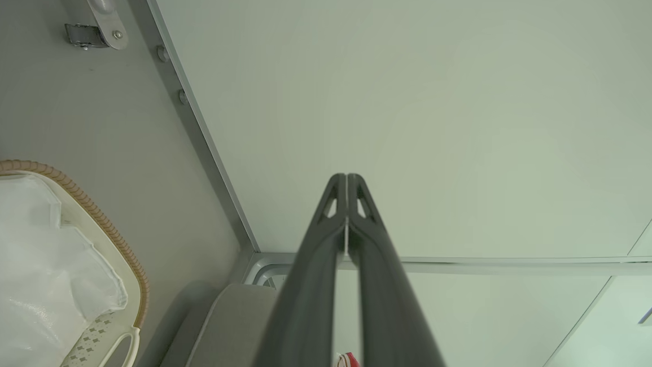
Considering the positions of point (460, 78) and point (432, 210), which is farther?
point (432, 210)

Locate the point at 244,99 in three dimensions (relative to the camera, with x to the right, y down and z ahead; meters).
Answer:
(-0.185, -0.194, 0.622)

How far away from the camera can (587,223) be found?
0.647 m

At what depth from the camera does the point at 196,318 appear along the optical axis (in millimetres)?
693

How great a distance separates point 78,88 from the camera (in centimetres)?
46.6

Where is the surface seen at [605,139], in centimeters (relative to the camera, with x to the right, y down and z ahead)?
(57.4, -8.8, 50.9)

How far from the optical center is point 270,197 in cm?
80.0

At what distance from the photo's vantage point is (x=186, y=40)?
0.560 m

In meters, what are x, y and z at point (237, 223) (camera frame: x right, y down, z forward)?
(-0.303, 0.138, 0.966)

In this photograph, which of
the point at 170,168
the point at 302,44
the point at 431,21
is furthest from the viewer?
the point at 170,168

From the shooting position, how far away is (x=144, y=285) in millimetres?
435

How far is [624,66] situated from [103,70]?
95.5 centimetres

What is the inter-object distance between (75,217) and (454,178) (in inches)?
27.59

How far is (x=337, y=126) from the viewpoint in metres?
0.629

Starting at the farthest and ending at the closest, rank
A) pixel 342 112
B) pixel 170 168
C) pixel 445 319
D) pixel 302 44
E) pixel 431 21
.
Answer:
pixel 445 319, pixel 170 168, pixel 342 112, pixel 302 44, pixel 431 21

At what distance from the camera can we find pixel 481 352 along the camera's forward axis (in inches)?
43.60

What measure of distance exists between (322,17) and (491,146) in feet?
1.461

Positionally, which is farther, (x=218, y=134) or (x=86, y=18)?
(x=218, y=134)

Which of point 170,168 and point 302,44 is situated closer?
point 302,44

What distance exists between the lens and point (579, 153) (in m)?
0.540

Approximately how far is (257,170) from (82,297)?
0.430 m

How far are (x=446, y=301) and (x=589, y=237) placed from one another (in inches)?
18.15

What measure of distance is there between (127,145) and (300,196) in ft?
1.355
